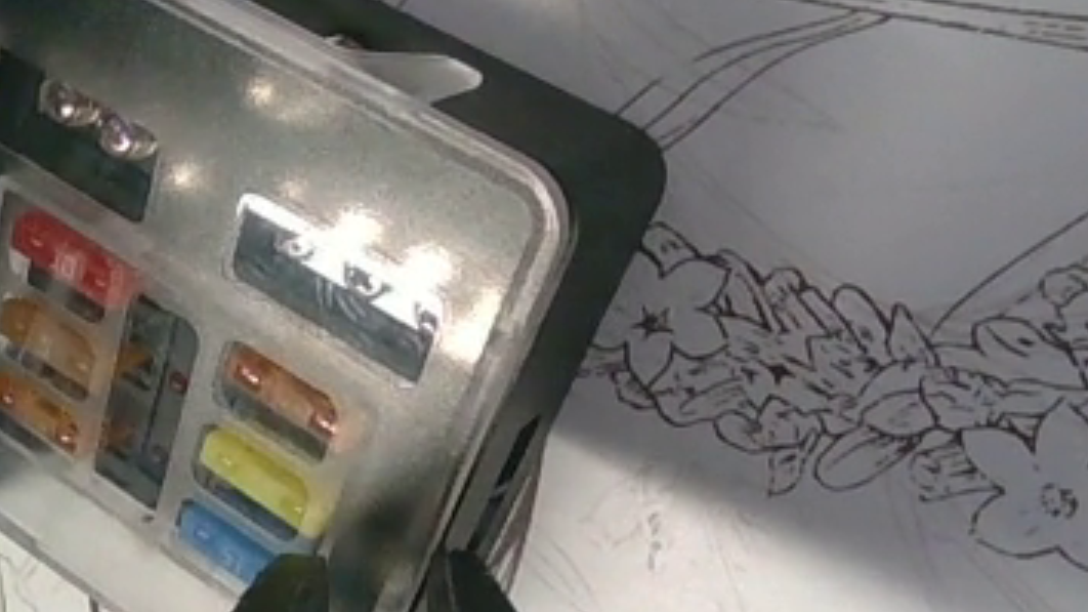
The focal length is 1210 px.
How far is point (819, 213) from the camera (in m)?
0.143
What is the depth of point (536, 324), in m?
0.126
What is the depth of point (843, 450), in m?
0.151
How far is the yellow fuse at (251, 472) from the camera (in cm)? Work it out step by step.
Real span ≈ 1.9 cm
Endpoints: (203, 441), (327, 521)
Apparent span = √((327 − 203)² + (521 − 441)²) = 148 px
Depth = focal length × real span / apparent span = 1210 × 1.9 / 148 = 15.5 cm
